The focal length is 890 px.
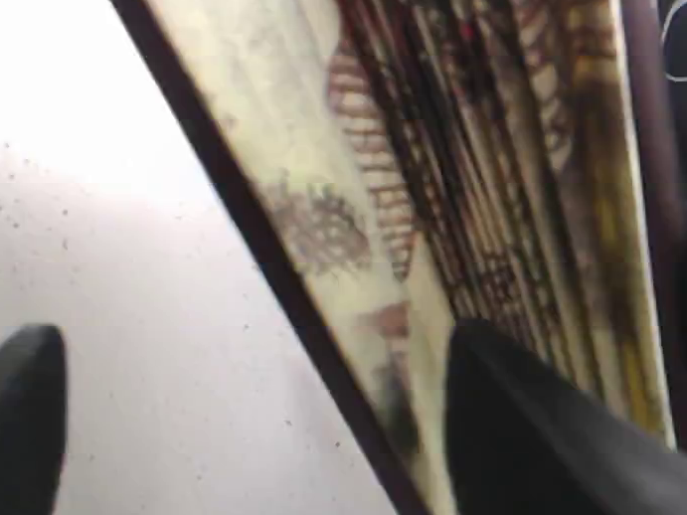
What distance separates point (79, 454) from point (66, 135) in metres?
0.07

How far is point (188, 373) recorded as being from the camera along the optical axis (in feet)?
0.73

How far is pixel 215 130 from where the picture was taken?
0.412 feet

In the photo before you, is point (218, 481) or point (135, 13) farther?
point (218, 481)

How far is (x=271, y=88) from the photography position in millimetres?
134

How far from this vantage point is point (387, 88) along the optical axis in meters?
0.16

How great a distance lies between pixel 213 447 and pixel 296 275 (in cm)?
10.3

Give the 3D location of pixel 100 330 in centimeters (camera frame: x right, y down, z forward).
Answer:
(-5.2, 1.6, 19.0)

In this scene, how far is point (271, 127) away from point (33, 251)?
0.07 m

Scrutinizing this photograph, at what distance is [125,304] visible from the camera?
20.2 centimetres

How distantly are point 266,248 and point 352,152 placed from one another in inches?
1.02

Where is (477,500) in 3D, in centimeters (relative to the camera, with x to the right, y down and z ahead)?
(1.6, 3.0, 11.7)

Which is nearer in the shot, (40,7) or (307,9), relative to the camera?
(307,9)

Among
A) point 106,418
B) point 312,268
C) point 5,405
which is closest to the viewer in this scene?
point 5,405

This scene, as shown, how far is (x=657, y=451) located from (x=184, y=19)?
0.08m

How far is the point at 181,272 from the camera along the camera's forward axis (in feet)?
0.76

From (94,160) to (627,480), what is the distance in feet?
0.50

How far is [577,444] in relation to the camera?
0.291ft

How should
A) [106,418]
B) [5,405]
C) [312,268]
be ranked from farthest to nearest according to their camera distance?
[106,418]
[312,268]
[5,405]

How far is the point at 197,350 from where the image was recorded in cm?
22.9

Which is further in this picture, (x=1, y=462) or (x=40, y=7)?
(x=40, y=7)

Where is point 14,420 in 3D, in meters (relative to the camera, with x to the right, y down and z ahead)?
(-0.036, 0.018, 0.097)

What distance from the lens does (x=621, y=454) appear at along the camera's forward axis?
0.09m
